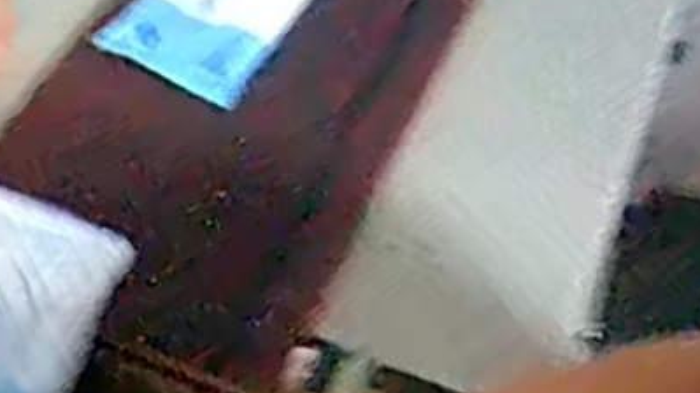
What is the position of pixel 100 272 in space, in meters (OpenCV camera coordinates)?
(-0.125, 0.038, 0.585)

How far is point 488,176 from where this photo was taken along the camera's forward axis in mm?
602

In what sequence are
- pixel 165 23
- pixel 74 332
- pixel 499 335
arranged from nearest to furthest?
pixel 74 332, pixel 499 335, pixel 165 23

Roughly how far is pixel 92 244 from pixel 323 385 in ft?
0.450

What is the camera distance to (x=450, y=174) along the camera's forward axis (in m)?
0.619

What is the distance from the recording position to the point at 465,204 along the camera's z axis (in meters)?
0.621

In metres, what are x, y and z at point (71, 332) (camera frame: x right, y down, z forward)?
(-0.139, 0.068, 0.579)

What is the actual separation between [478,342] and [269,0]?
253 millimetres

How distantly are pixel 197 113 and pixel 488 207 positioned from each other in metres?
0.188

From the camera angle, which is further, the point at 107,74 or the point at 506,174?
the point at 107,74

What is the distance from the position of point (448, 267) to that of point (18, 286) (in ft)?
0.753

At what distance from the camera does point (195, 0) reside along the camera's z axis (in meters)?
0.734

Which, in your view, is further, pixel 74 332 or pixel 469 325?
pixel 469 325

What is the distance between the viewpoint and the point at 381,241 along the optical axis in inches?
26.49

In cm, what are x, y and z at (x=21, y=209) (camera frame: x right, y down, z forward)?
(-16.8, 0.7, 59.6)

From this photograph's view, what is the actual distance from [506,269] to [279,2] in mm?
240

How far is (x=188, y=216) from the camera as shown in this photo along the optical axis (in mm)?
707

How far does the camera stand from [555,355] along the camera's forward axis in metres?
0.631

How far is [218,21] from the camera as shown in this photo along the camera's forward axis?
720 millimetres

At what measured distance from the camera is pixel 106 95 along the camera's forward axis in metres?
0.701

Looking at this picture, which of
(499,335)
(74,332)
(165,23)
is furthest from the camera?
(165,23)

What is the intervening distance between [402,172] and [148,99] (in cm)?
16.3
